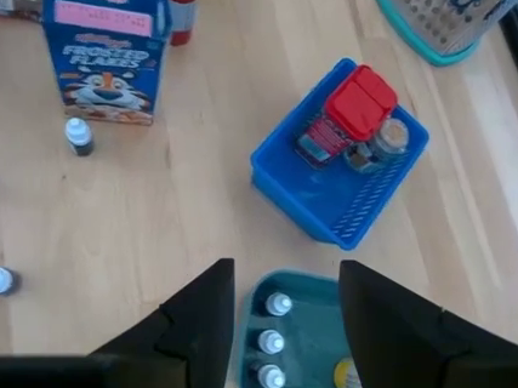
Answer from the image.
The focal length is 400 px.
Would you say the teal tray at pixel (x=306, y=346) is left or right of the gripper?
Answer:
I'd say right.
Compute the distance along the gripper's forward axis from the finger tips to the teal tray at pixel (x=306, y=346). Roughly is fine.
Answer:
Looks like 0.19 m.
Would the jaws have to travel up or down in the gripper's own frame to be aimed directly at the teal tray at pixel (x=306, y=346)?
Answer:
Move down.
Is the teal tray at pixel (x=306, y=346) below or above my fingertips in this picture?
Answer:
The teal tray at pixel (x=306, y=346) appears below the fingertips in the picture.
